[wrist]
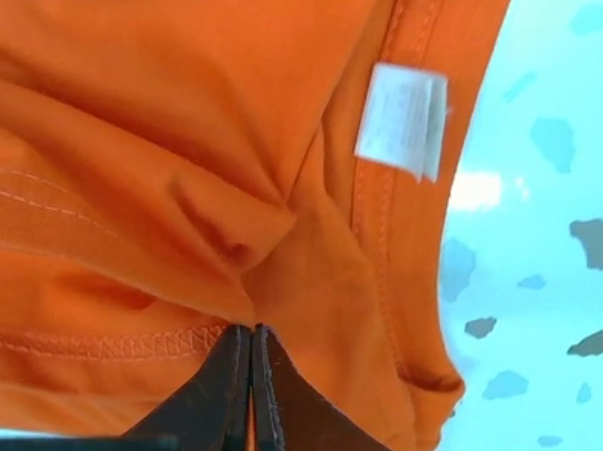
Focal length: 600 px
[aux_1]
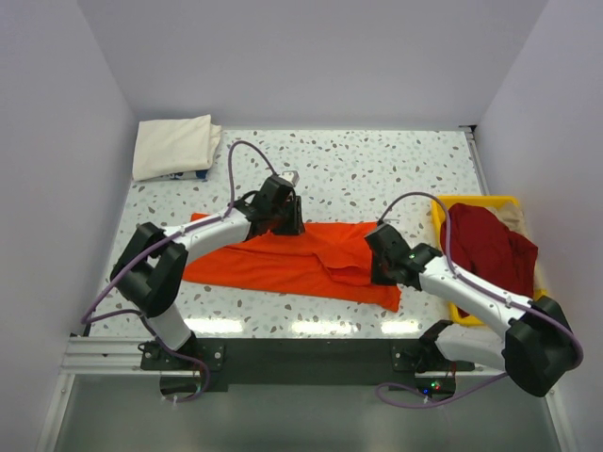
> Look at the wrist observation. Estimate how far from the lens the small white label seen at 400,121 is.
16.5 centimetres
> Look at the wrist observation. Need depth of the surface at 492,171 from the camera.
18.4 centimetres
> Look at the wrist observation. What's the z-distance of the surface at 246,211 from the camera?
15.7 centimetres
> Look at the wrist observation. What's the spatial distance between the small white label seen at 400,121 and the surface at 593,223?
7.2 centimetres
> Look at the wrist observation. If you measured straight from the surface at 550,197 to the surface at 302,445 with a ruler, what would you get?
13.9 centimetres
